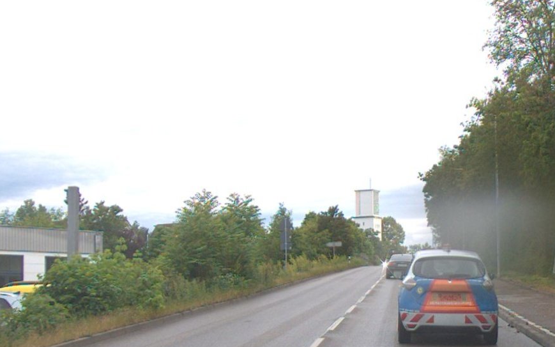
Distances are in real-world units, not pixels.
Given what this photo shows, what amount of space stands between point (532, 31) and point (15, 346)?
3492cm

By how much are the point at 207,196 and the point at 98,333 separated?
692 inches

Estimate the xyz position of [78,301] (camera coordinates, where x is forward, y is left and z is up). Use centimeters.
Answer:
(2084, 388, -242)

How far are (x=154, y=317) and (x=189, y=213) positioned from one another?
10.8 metres

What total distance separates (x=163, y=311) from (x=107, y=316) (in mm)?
3082

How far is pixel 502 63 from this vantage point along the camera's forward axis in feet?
155

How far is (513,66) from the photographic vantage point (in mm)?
44925

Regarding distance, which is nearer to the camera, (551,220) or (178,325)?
(178,325)

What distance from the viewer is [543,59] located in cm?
4441

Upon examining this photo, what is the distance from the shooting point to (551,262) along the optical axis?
45.9 m

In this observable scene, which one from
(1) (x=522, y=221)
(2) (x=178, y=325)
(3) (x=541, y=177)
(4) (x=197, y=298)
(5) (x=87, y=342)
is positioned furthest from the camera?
(1) (x=522, y=221)

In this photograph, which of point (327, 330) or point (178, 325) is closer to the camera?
point (327, 330)

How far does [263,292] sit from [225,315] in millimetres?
12156

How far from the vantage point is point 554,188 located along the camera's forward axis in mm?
40962

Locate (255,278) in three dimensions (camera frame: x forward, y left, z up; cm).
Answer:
(4185, 87, -404)

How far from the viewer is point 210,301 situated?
28.9 m

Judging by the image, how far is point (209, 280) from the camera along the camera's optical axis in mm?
33244

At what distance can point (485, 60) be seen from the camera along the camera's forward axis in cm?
4843

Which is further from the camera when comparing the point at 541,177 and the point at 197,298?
the point at 541,177

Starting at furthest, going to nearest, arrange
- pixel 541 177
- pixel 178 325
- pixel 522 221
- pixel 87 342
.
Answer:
pixel 522 221, pixel 541 177, pixel 178 325, pixel 87 342

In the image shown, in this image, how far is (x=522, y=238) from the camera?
57.6 metres

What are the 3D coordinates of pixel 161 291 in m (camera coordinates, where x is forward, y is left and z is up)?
(27.08, 2.96, -2.90)

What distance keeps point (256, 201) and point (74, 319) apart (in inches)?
871
